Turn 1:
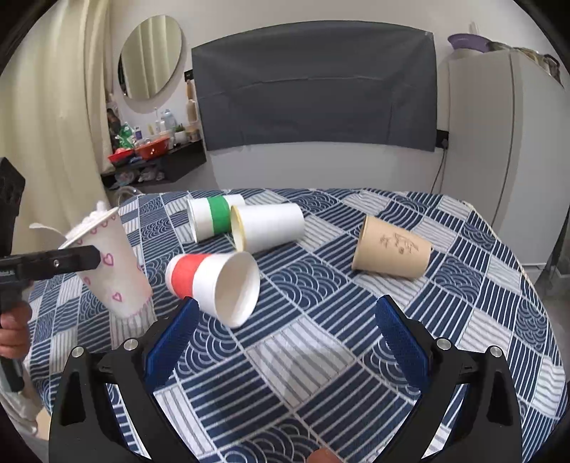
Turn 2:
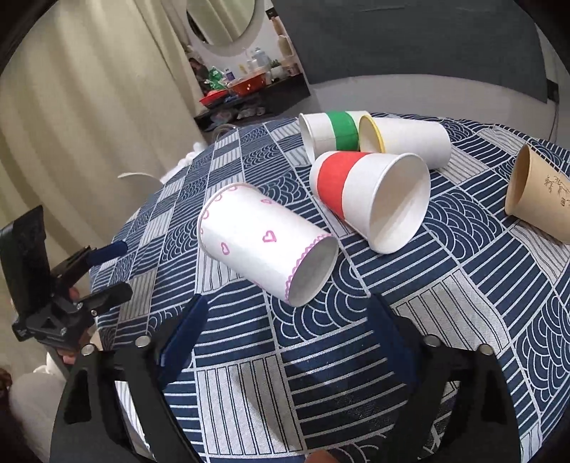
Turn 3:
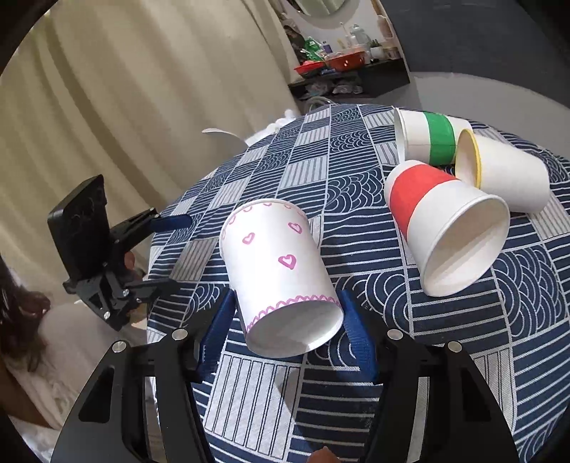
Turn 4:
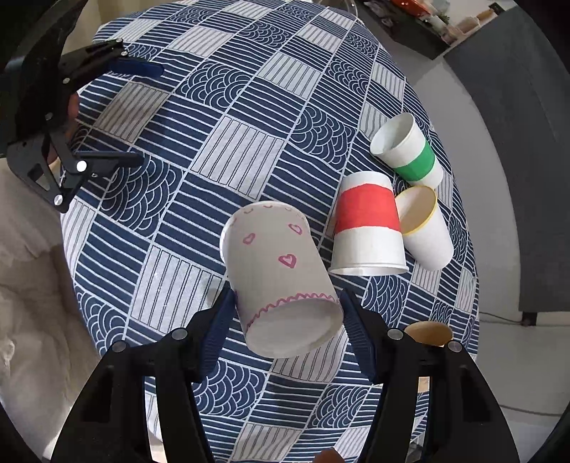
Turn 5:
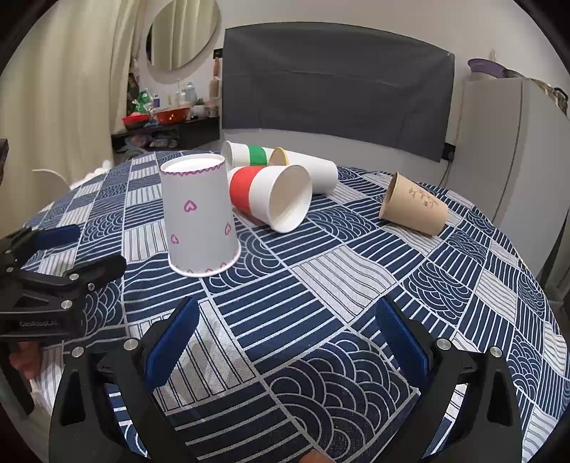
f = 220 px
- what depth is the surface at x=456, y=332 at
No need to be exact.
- 13 centimeters
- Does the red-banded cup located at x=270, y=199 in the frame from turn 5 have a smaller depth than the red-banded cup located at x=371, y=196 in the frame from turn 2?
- nope
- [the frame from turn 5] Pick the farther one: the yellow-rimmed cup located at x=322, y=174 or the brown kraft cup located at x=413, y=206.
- the yellow-rimmed cup
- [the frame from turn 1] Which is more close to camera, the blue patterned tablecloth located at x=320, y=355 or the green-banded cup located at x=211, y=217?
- the blue patterned tablecloth
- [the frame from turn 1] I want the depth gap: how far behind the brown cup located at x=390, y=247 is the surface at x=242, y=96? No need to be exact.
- 65 centimeters
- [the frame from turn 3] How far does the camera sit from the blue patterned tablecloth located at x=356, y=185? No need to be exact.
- 24 centimeters
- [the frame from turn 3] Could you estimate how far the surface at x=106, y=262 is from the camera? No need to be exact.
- 17 centimeters
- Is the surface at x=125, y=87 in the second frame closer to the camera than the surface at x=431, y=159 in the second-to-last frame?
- nope
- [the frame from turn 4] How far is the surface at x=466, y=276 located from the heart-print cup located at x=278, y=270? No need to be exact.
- 39 centimeters
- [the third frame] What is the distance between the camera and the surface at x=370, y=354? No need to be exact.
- 7 centimeters
